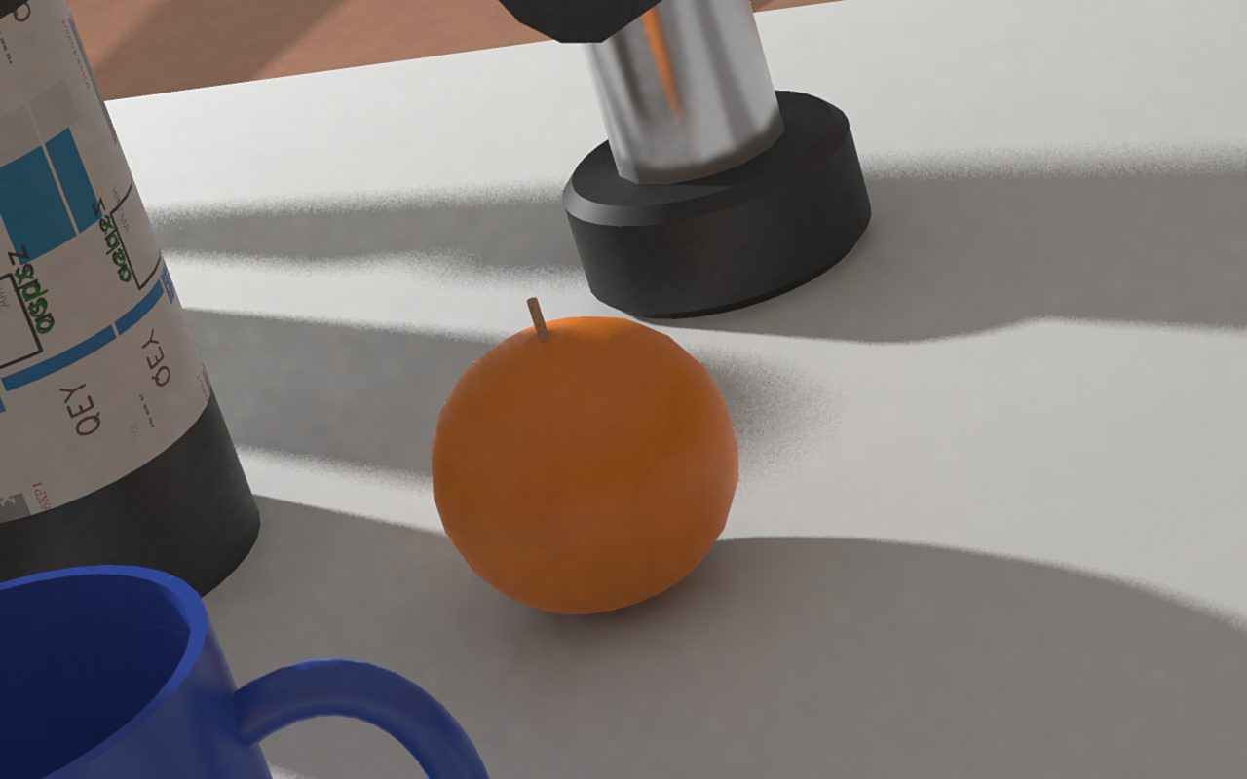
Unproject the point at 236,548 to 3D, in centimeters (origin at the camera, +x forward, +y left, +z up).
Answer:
(73.2, 9.9, -4.1)

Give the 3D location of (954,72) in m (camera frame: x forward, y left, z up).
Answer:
(0.908, -0.105, 0.100)

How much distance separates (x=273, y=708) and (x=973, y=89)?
460mm

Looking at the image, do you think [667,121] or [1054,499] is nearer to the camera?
[1054,499]

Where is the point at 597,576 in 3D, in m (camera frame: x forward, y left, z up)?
(0.629, 0.006, -0.041)

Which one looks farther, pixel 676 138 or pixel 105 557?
pixel 676 138

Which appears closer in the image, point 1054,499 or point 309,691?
point 309,691

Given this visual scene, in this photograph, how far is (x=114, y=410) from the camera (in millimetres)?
697

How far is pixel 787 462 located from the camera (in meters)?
0.70

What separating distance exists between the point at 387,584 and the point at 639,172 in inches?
6.15

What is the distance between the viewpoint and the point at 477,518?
63.1 cm

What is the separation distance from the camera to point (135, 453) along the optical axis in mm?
703

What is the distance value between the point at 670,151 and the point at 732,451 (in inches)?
6.39

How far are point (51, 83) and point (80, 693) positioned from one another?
19.7cm

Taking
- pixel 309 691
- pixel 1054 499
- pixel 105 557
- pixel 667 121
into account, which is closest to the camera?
pixel 309 691

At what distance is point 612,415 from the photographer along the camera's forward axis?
0.62m

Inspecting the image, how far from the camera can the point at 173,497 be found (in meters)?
0.71

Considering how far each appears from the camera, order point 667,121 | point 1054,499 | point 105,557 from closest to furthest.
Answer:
1. point 1054,499
2. point 105,557
3. point 667,121

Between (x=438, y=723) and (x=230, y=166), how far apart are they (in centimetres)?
56.0

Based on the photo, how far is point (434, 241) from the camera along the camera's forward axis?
902 mm

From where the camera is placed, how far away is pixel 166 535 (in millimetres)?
712

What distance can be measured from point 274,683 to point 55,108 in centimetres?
23.4

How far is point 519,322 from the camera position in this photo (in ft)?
2.70
